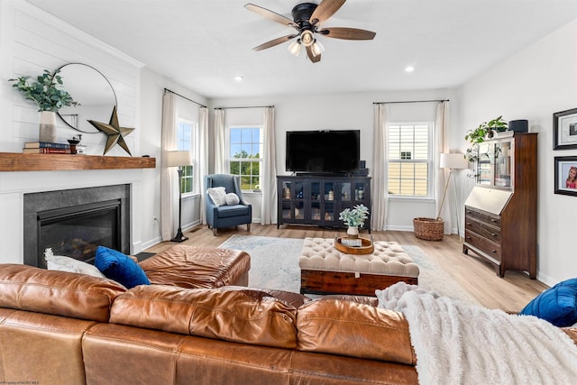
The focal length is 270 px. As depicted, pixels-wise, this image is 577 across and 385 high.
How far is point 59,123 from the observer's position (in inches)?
108

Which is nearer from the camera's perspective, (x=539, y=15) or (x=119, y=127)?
(x=539, y=15)

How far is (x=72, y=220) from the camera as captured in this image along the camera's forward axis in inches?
117

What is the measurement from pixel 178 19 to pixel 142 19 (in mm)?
358

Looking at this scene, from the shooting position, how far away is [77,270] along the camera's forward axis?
134 cm

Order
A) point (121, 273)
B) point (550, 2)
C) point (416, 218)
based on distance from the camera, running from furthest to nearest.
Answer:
point (416, 218) → point (550, 2) → point (121, 273)

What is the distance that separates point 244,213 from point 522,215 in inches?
161

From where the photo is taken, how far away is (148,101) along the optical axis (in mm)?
4137

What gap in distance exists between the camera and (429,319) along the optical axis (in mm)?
831

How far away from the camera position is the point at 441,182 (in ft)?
16.8

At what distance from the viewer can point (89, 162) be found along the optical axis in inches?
112

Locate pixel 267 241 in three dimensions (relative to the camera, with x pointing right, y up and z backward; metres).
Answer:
(-0.35, -0.81, -4.52)

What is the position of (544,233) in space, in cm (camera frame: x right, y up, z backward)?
(288, -47, -305)

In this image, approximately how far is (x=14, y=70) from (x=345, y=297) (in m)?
3.33

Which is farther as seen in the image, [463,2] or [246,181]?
[246,181]

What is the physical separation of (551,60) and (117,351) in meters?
4.41

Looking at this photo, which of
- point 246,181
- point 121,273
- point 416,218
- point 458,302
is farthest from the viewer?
point 246,181

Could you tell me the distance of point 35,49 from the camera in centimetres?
251

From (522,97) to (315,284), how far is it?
3.44 metres

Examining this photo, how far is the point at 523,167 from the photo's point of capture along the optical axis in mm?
3111

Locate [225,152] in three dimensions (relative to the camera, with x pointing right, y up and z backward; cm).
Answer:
(-139, 88, -601)

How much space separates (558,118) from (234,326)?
373 cm

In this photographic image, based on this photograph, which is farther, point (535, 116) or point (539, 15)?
point (535, 116)
